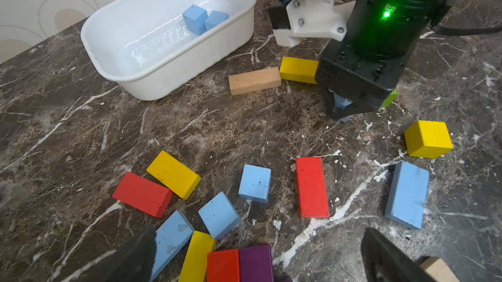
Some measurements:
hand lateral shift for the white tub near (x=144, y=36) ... Left: 20.3 cm
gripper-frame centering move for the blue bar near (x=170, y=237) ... Left: 9.1 cm, down: 10.7 cm
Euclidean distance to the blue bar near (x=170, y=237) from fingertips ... 16.0 cm
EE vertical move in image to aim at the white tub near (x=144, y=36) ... Up
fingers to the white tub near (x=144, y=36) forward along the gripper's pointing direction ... 32.8 cm
